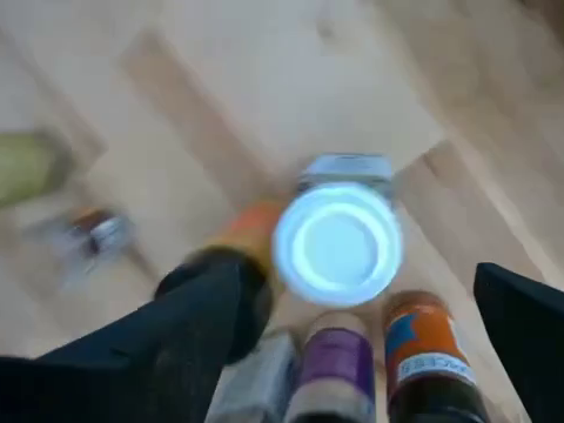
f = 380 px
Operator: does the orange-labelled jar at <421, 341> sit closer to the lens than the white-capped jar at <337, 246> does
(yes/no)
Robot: No
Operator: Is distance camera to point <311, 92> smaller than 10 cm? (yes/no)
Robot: No
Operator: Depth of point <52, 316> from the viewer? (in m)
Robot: About 0.311 m
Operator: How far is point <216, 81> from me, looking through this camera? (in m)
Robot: About 0.234 m
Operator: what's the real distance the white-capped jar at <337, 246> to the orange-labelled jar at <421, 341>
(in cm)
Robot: About 9.2 cm
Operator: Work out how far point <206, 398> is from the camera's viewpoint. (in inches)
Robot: About 3.4 in
